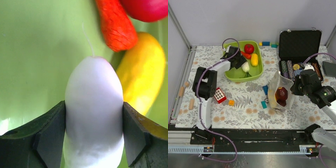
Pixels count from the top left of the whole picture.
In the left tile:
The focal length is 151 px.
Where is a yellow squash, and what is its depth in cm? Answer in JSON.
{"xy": [141, 77], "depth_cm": 18.6}
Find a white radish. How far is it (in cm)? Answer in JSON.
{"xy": [94, 80], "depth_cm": 11.8}
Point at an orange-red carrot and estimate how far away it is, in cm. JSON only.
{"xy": [115, 24], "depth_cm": 17.1}
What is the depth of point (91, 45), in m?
0.192
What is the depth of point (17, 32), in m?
0.141
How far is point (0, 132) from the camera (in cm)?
15.1
